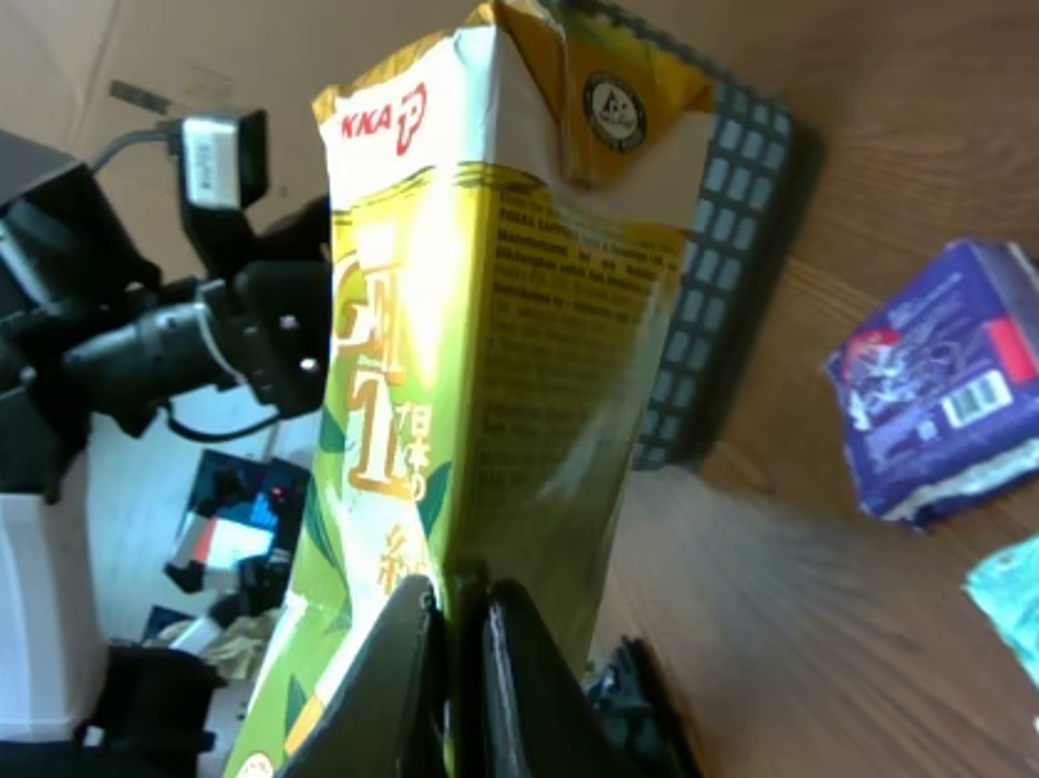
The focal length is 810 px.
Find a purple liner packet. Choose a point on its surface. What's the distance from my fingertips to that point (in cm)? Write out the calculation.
Where the fingertips would meet: pixel (456, 623), depth ≈ 9.5 cm
Purple liner packet: pixel (970, 385), depth ≈ 40.9 cm
Forward = object depth − fingertip depth = 40.9 − 9.5 = 31.4 cm
Right of the fingertips ≈ 26.3 cm
Down from the fingertips ≈ -0.5 cm
Distance = √(forward² + right² + down²) = √(31.4² + 26.3² + (-0.5)²) = 41.0 cm
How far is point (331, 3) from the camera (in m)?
0.871
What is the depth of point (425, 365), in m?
0.096
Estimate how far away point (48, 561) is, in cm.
45.0
